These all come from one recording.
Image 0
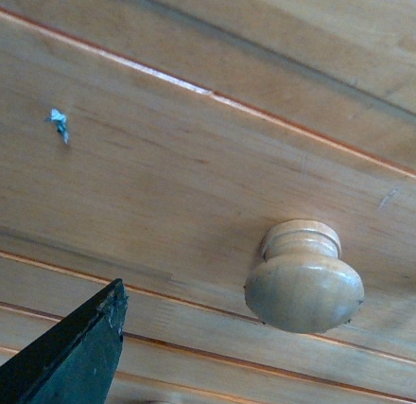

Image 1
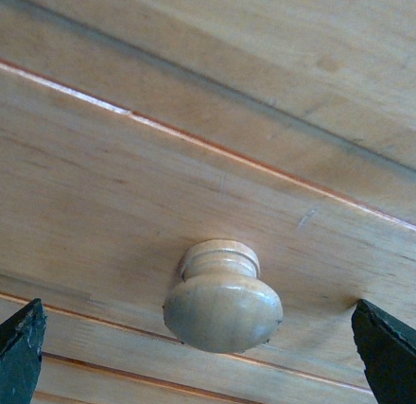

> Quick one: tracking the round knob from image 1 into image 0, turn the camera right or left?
Right
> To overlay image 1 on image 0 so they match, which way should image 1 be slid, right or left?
Right
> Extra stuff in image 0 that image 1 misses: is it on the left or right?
Left
